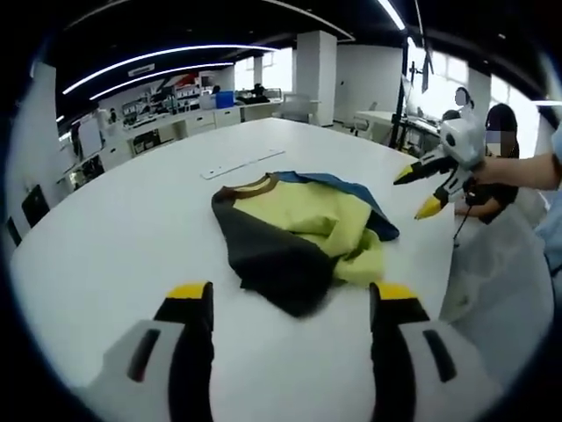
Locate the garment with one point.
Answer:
[299, 233]

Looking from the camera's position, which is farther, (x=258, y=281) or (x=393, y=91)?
(x=393, y=91)

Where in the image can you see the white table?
(114, 229)

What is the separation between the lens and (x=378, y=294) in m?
0.093

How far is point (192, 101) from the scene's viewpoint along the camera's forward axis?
4349mm

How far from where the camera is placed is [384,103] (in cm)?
371.6

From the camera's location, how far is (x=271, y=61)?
182.84 inches

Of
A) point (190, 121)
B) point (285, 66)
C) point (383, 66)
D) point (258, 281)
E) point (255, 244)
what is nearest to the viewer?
point (258, 281)

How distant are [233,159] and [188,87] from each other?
6359mm

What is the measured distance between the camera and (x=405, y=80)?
25.43 inches

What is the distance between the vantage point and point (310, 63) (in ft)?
11.140

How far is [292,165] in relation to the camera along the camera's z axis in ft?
1.731

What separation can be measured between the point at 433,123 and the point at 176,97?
6.050m

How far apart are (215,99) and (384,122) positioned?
229.7 centimetres

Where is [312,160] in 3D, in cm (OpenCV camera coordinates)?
(7.1, -14.3, 56.2)

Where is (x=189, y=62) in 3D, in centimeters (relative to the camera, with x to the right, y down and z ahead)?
(-351.1, -502.1, 428.5)

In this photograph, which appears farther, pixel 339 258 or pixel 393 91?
pixel 393 91

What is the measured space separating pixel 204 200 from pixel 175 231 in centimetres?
10.7

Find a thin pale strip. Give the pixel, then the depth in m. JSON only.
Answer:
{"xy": [240, 164], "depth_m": 0.528}

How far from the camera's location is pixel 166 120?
2.030 metres
